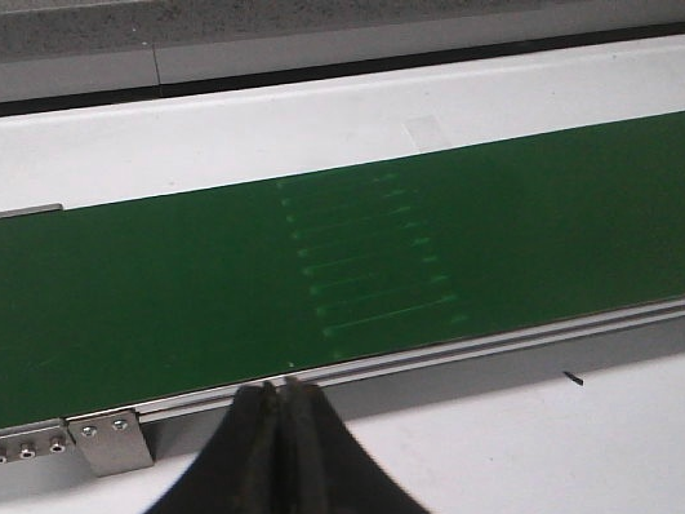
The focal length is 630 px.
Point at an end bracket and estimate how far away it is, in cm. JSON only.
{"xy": [110, 441], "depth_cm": 33.5}
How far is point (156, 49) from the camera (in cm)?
55.4
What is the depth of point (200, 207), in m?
0.41
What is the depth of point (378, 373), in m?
0.35
